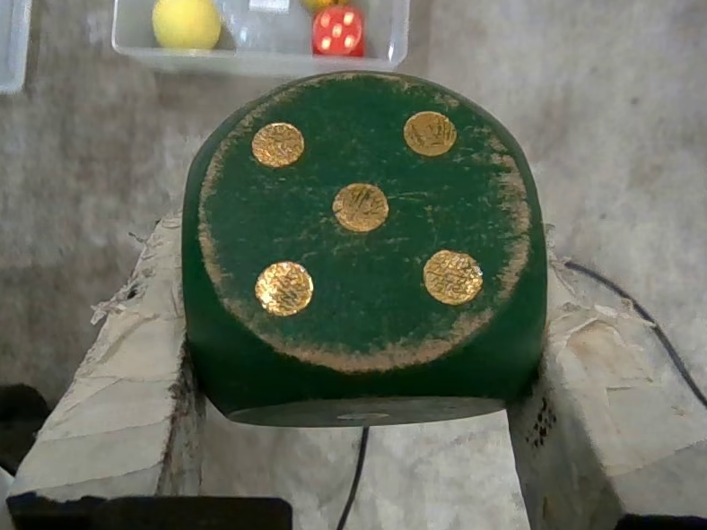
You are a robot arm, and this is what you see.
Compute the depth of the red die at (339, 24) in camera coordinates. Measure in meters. 0.53 m
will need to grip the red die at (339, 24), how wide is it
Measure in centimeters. 5 cm
